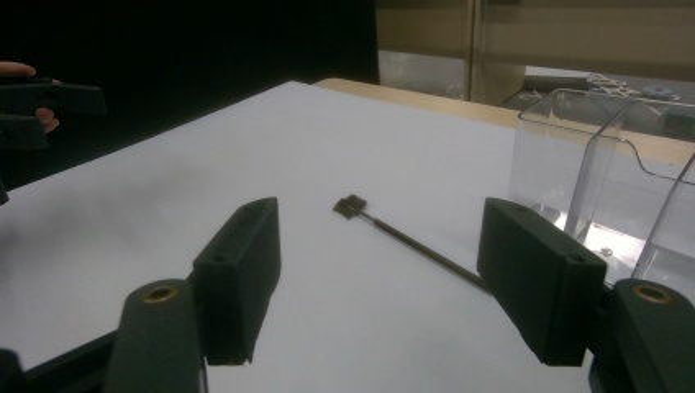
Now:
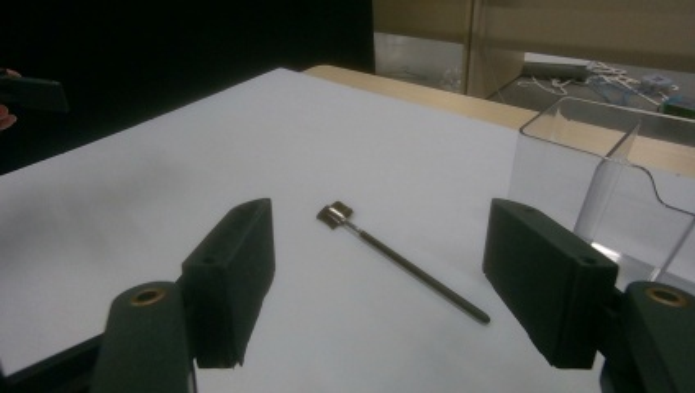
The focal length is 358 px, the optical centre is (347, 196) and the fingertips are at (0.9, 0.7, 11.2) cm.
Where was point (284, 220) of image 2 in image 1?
[300, 213]
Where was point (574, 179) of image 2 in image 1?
[568, 168]
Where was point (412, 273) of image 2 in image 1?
[425, 255]
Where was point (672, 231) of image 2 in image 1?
[657, 202]
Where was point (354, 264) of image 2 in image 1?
[369, 249]
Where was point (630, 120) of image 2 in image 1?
[619, 104]
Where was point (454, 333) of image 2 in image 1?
[466, 309]
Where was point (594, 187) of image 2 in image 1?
[585, 165]
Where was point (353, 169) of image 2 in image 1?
[365, 166]
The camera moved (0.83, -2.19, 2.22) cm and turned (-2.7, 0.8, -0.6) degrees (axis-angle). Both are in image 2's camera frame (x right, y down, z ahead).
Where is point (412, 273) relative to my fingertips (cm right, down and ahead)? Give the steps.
Same point in image 1: (425, 255)
Lens distortion: small
Without the rotation = (425, 255) rotated by (2.7, -0.8, 0.6) degrees = (419, 238)
Parallax in y = 238 - 273 = -35 px
Pixels from centre = 238 - 196 = 42 px
Depth = (focal length * move down - pixels from centre * move ahead) / parallax = (358 * (-2.19) - 42 * 2.22) / (-35) = (-784.02 - 93.24) / (-35) = -877.26 / (-35) = 25.1 cm
Right of the camera = (x - centre x) * depth / focal length = (412 - 347) * 25.1 / 358 = 4.6 cm
Down from the camera = (y - centre y) * depth / focal length = (273 - 196) * 25.1 / 358 = 5.4 cm
Offset = (right, down, depth) - fingertips = (4.6, 5.4, 25.1) - (0.9, 0.7, 11.2) = (3.7, 4.7, 13.9) cm
Is that point where the fingertips would close? no
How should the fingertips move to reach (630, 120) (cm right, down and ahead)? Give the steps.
Same point in image 1: (619, 104)
Lens distortion: small
Without the rotation = (619, 104) rotated by (2.7, -0.8, 0.6) degrees = (616, 90)
Parallax in y = 90 - 120 = -30 px
Pixels from centre = 90 - 196 = -106 px
Depth = (focal length * move down - pixels from centre * move ahead) / parallax = (358 * (-2.19) - (-106) * 2.22) / (-30) = (-784.02 - (-235.32)) / (-30) = -548.7 / (-30) = 18.3 cm
Right of the camera: about 14.6 cm
Down from the camera: about -4.0 cm
Offset = (right, down, depth) - fingertips = (14.6, -4.0, 18.3) - (0.9, 0.7, 11.2) = (13.7, -4.7, 7.1) cm
Is that point where the fingertips would close? no
